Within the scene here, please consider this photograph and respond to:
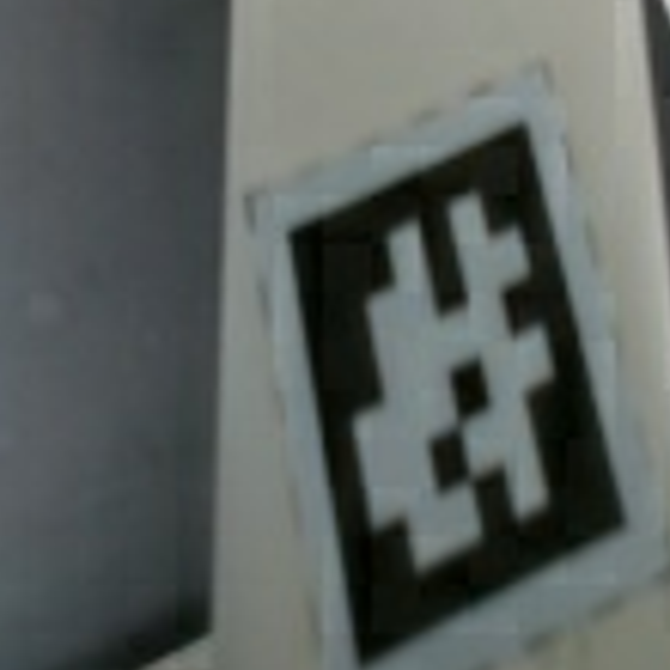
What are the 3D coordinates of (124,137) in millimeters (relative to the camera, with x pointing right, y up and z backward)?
(-41, 22, -191)

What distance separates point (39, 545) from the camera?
0.246 m

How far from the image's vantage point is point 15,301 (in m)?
0.207

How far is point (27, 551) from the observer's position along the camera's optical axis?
246mm

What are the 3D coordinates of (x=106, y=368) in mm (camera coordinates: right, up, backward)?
(-51, -4, -220)

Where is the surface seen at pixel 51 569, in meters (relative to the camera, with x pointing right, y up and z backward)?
(-0.071, -0.033, -0.250)

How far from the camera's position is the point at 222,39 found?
182 millimetres

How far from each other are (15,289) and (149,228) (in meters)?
0.029

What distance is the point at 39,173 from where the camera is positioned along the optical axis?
0.192 meters

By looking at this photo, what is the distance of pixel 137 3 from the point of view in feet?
0.580

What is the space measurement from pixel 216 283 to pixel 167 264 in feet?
0.035

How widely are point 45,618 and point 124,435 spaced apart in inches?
1.91

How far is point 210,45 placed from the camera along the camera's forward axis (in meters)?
0.183

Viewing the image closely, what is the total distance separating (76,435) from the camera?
0.751 ft

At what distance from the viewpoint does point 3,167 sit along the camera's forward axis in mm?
191
